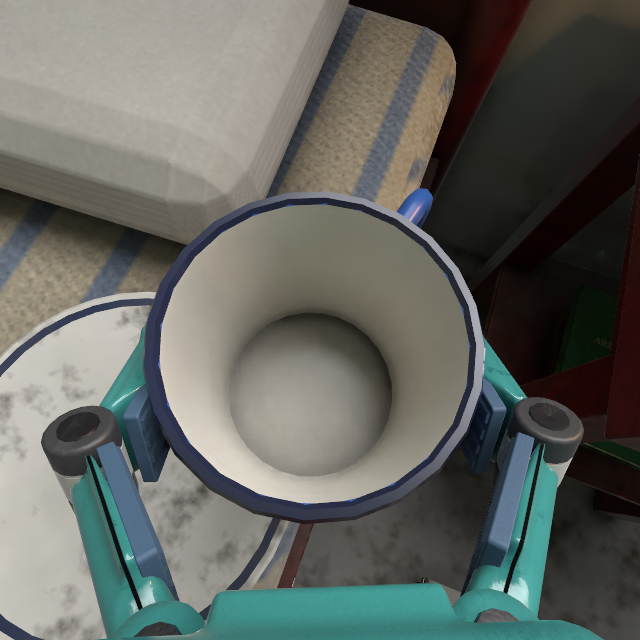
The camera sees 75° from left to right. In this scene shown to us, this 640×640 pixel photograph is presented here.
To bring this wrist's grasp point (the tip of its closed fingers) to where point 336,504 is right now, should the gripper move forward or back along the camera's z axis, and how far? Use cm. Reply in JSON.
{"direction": "back", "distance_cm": 4.5}

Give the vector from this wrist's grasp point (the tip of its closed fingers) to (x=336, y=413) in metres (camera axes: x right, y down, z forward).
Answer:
(0.009, 0.028, 0.043)

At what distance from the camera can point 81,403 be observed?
0.280 meters

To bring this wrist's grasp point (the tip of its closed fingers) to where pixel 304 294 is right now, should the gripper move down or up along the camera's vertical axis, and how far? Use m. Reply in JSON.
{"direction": "up", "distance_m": 0.023}

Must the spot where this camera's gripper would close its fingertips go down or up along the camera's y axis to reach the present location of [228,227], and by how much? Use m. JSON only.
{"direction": "up", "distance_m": 0.038}

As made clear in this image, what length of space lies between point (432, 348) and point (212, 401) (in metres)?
0.079

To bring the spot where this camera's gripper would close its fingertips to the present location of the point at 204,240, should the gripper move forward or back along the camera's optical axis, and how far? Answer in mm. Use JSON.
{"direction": "back", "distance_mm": 25}

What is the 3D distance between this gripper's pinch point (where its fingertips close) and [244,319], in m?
0.044

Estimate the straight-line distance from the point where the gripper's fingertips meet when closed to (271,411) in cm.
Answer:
5.4

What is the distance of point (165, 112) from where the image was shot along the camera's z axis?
0.809 ft

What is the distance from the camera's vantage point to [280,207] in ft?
0.381

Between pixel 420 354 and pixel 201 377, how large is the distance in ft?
0.246

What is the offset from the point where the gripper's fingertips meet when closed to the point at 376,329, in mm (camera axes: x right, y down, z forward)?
(26, -8, 42)

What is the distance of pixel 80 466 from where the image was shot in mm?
88

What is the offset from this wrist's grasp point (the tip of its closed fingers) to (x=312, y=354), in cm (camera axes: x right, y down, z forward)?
(-0.1, 0.3, 5.1)

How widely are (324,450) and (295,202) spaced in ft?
0.346

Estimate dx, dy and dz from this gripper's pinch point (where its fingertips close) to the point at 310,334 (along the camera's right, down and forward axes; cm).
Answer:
(-0.2, -0.6, 5.4)

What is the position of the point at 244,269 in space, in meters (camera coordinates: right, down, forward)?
(-0.025, -0.017, 0.137)

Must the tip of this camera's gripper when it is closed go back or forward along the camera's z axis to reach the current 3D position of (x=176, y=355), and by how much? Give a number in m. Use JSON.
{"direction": "back", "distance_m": 0.021}

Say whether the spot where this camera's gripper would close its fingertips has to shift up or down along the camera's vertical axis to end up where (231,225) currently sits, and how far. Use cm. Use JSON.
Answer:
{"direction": "up", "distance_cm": 3.8}
